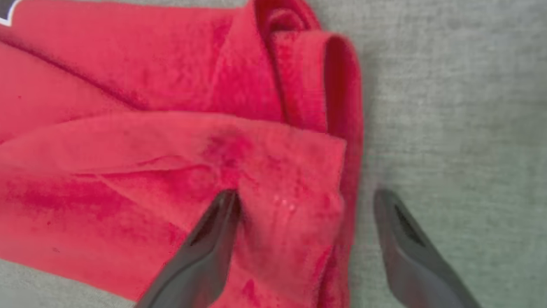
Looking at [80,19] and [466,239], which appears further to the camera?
[80,19]

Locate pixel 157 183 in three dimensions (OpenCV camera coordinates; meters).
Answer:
(-0.043, 0.011, 0.130)

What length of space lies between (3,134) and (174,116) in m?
0.105

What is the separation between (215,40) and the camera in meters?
0.114

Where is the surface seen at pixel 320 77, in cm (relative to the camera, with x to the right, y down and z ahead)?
(1.3, -2.1, 9.5)

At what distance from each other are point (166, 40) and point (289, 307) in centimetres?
10.0

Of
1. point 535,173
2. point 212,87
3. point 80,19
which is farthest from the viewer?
point 80,19

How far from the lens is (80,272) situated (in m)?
0.159

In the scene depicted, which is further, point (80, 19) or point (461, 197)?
point (80, 19)

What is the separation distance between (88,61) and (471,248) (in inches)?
5.90

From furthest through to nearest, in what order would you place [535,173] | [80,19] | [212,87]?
[80,19] > [212,87] > [535,173]

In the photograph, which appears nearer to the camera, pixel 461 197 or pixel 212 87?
pixel 461 197

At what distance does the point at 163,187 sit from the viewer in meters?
0.129

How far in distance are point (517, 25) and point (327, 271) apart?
86 millimetres

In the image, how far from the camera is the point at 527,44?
8.4 centimetres

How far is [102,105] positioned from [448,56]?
0.121 m

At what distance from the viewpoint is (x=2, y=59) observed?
155 millimetres

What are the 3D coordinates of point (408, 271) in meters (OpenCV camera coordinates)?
(0.031, 0.027, 0.075)

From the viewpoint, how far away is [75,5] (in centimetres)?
14.1

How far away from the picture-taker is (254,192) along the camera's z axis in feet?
0.339

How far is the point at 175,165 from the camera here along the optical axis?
12.5 centimetres

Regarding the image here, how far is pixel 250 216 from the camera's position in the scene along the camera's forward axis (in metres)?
0.105

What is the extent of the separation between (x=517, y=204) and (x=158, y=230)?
123 millimetres
